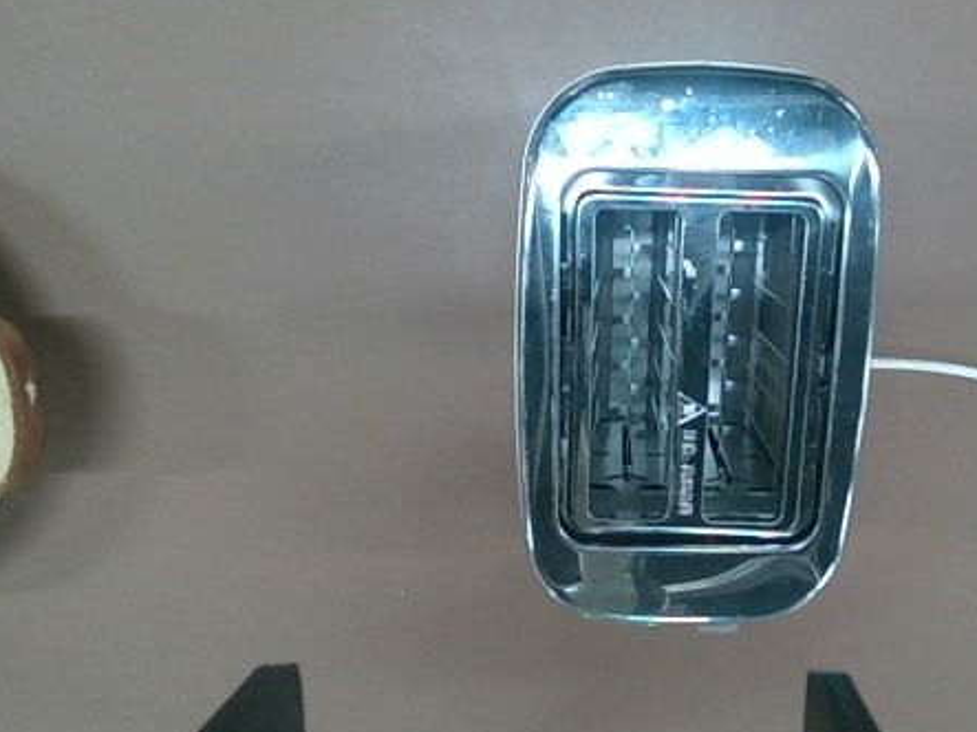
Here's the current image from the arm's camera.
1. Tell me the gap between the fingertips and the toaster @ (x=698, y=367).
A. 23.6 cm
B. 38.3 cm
A
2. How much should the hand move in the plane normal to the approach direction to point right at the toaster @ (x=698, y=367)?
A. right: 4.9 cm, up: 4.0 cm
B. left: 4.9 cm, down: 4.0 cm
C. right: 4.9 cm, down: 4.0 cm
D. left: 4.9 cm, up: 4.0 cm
A
